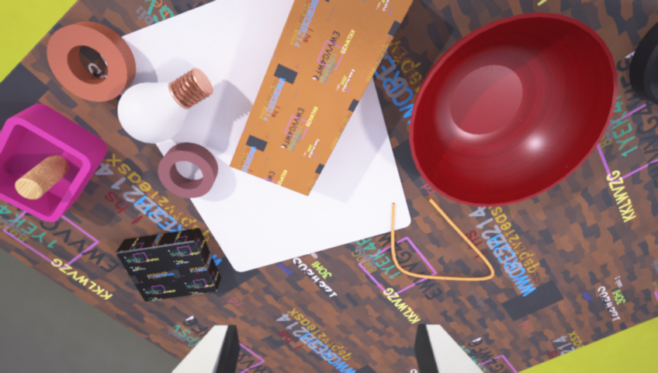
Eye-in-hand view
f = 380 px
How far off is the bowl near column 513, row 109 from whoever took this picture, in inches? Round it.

14 in

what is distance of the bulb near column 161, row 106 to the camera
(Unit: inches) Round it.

12 in

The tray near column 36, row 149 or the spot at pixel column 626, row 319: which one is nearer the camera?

The tray near column 36, row 149

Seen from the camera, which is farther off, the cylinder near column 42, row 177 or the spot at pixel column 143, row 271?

The spot at pixel column 143, row 271

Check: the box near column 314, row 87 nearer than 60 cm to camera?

Yes

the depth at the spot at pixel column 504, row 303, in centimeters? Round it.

52 cm

